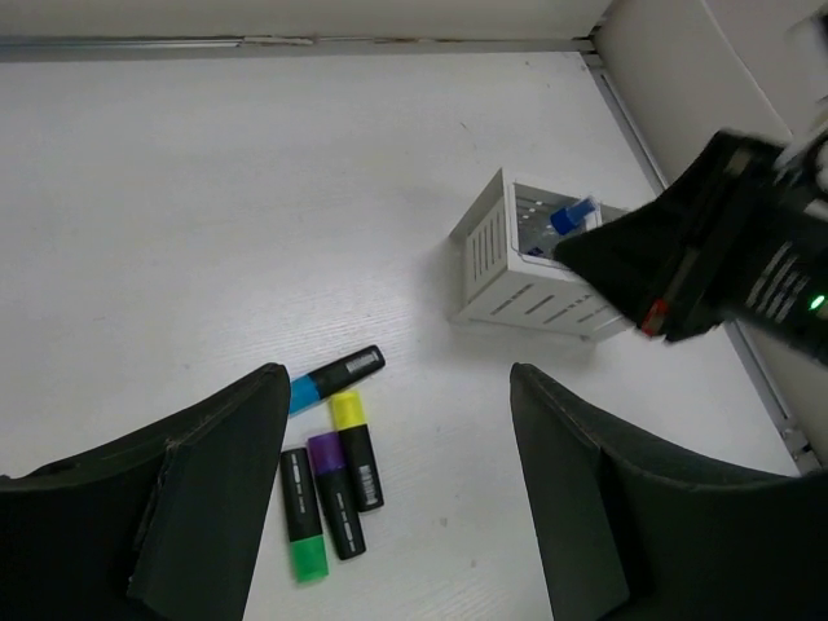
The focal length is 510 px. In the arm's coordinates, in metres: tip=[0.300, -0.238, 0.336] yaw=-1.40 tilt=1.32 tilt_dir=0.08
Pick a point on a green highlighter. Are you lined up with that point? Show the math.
Green highlighter: pixel (303, 518)
Going straight down, the gripper lands at: (286, 480)
Error right in the image ~ 0.015 m
Error up in the image ~ -0.030 m
Image right, in the arm's axes = (cos(yaw), sin(yaw)) = (cos(-1.40), sin(-1.40)) = (0.170, -0.985)
Image up, in the arm's axes = (-sin(yaw), cos(yaw)) = (0.985, 0.170)
Move = error right * image right + error up * image up = 0.015 * (0.170, -0.985) + (-0.030) * (0.985, 0.170) = (-0.027, -0.020) m
Goal = tip + move = (0.300, -0.238) + (-0.027, -0.020) = (0.273, -0.258) m
Length of the move = sqrt((-0.027)**2 + (-0.020)**2) = 0.034 m
Lined up (within 0.02 m)? 0.034 >= 0.02, so no
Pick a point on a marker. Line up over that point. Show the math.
Marker: pixel (326, 449)
Going straight down, the gripper lands at: (286, 480)
Error right in the image ~ 0.030 m
Error up in the image ~ 0.025 m
Image right, in the arm's axes = (cos(yaw), sin(yaw)) = (cos(-1.40), sin(-1.40)) = (0.170, -0.985)
Image up, in the arm's axes = (-sin(yaw), cos(yaw)) = (0.985, 0.170)
Move = error right * image right + error up * image up = 0.030 * (0.170, -0.985) + 0.025 * (0.985, 0.170) = (0.030, -0.025) m
Goal = tip + move = (0.300, -0.238) + (0.030, -0.025) = (0.330, -0.263) m
Length of the move = sqrt(0.030**2 + (-0.025)**2) = 0.039 m
Lined up before the move (within 0.02 m)? 0.039 >= 0.02, so no
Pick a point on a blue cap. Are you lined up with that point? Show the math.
Blue cap: pixel (567, 219)
Going straight down, the gripper lands at: (286, 480)
Error right in the image ~ 0.222 m
Error up in the image ~ 0.229 m
Image right, in the arm's axes = (cos(yaw), sin(yaw)) = (cos(-1.40), sin(-1.40)) = (0.170, -0.985)
Image up, in the arm's axes = (-sin(yaw), cos(yaw)) = (0.985, 0.170)
Move = error right * image right + error up * image up = 0.222 * (0.170, -0.985) + 0.229 * (0.985, 0.170) = (0.263, -0.180) m
Goal = tip + move = (0.300, -0.238) + (0.263, -0.180) = (0.563, -0.418) m
Length of the move = sqrt(0.263**2 + (-0.180)**2) = 0.319 m
Lined up (within 0.02 m)? 0.319 >= 0.02, so no
